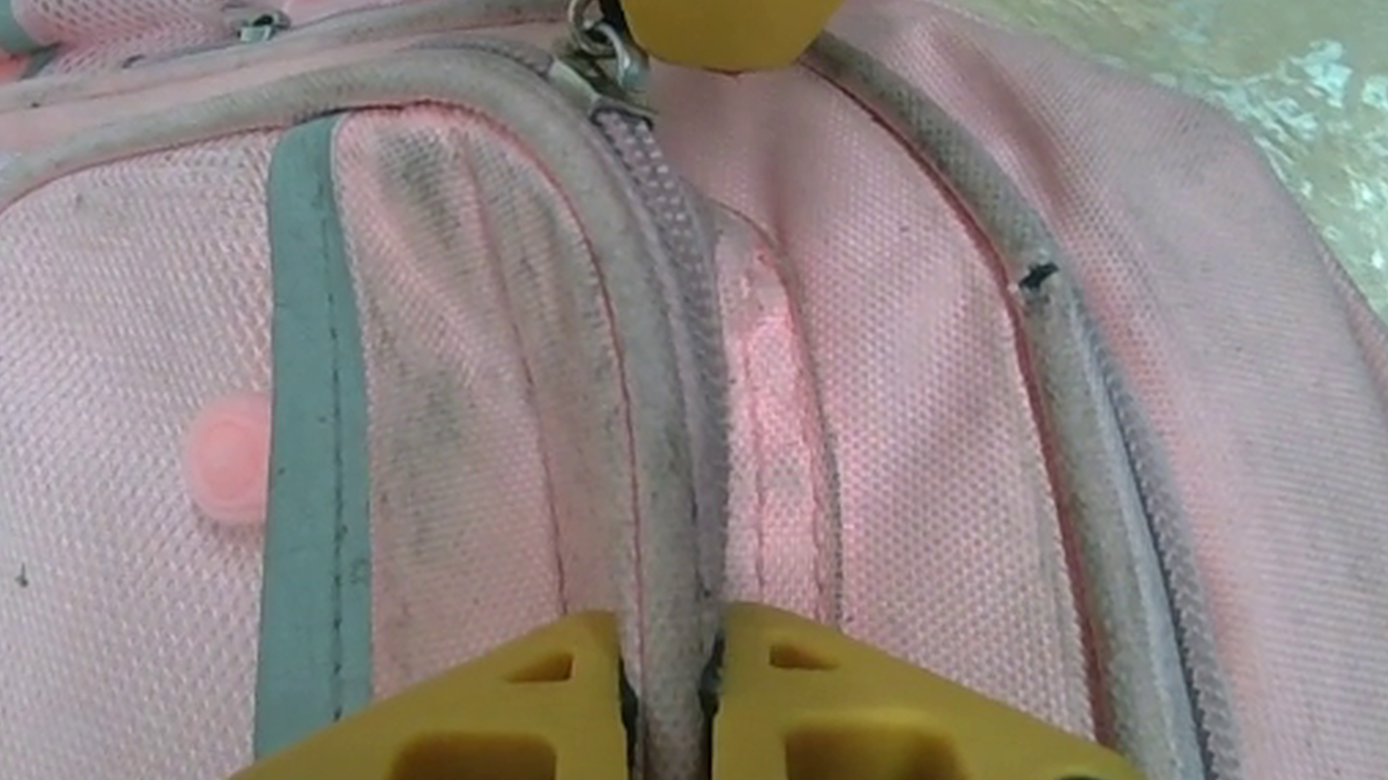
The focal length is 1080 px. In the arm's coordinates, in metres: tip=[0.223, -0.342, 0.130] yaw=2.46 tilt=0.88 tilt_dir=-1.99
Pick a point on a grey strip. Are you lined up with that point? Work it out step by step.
Grey strip: pixel (313, 682)
Spot straight below the gripper: (879, 687)
Error right in the image ≈ -0.046 m
Error up in the image ≈ 0.000 m
Image right, in the arm's axes = (cos(yaw), sin(yaw)) = (cos(2.46), sin(2.46)) = (-0.777, 0.630)
Image up, in the arm's axes = (-sin(yaw), cos(yaw)) = (-0.630, -0.777)
Move = error right × image right + error up × image up = -0.046 × (-0.777, 0.630) + 0.000 × (-0.630, -0.777) = (0.036, -0.029) m
Goal = tip + move = (0.223, -0.342) + (0.036, -0.029) = (0.259, -0.371) m
Length of the move = √(0.036² + (-0.029)²) = 0.046 m
Lined up (within 0.02 m)? 0.046 ≥ 0.02, so no
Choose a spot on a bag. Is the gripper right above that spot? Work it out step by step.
Bag: pixel (234, 225)
Spot straight below the gripper: (879, 687)
Error right in the image ≈ -0.063 m
Error up in the image ≈ 0.055 m
Image right, in the arm's axes = (cos(yaw), sin(yaw)) = (cos(2.46), sin(2.46)) = (-0.777, 0.630)
Image up, in the arm's axes = (-sin(yaw), cos(yaw)) = (-0.630, -0.777)
Move = error right × image right + error up × image up = -0.063 × (-0.777, 0.630) + 0.055 × (-0.630, -0.777) = (0.014, -0.082) m
Goal = tip + move = (0.223, -0.342) + (0.014, -0.082) = (0.237, -0.424) m
Length of the move = √(0.014² + (-0.082)²) = 0.083 m
Lined up (within 0.02 m)? 0.083 ≥ 0.02, so no
